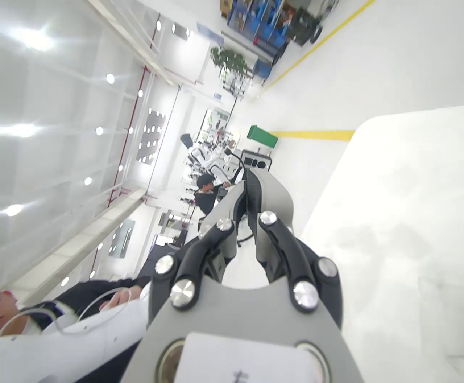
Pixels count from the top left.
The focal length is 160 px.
- dist the green bin near [256, 133] to the plant near [223, 57]? Give it in feet.
- about 12.6 ft
- I want to know how far the plant near [223, 57] is from the camera. Give it in feet.
- about 16.1 ft
- How long would the plant near [223, 57] be if I held it up to a ruler? Give it in feet.
- about 3.7 ft
